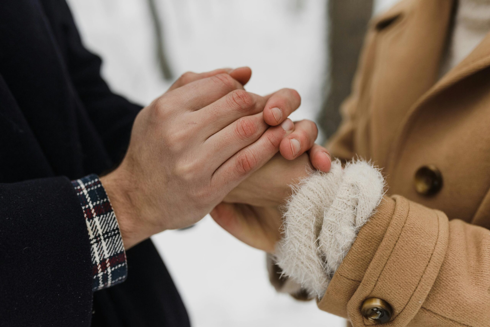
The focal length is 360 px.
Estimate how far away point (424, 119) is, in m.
0.354
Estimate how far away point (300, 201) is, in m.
0.293
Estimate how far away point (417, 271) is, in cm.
24.6
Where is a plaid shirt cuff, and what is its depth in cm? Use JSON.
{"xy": [102, 233], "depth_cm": 28.5}
